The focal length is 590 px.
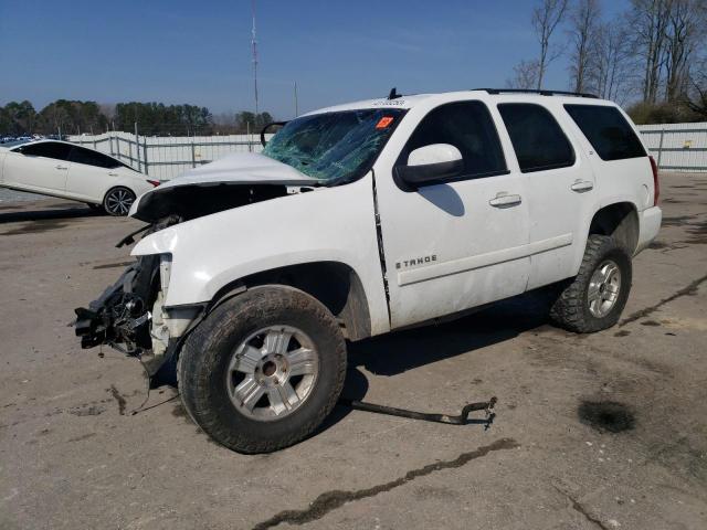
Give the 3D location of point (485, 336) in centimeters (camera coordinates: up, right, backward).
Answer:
(-61, 113, -503)

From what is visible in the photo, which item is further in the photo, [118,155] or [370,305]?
[118,155]

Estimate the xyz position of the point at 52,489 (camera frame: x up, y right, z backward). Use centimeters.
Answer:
(-111, -149, -290)

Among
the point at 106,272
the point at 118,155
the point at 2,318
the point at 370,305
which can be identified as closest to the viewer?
the point at 370,305

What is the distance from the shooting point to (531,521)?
2590 millimetres

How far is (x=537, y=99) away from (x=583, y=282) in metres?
1.50

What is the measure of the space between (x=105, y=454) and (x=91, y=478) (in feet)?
0.77

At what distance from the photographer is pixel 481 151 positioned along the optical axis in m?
3.95

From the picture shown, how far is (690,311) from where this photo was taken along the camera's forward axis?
5.62 meters

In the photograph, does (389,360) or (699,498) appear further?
(389,360)

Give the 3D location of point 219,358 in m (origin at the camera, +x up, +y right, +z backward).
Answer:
(-0.47, -0.67, -2.93)

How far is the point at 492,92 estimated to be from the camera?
4188 millimetres

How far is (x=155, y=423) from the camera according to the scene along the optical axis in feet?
11.7

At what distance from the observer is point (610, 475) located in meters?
2.94

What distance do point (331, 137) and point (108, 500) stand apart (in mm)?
2581

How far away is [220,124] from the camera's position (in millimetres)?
27312

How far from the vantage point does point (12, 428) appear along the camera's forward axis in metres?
3.52

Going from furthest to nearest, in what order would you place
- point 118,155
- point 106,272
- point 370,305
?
point 118,155, point 106,272, point 370,305

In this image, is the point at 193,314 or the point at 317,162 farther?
the point at 317,162

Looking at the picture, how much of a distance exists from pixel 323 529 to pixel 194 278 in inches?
51.7

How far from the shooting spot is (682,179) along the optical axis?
22.4m

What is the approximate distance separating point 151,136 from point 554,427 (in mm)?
21379

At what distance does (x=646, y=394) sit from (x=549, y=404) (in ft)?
2.30
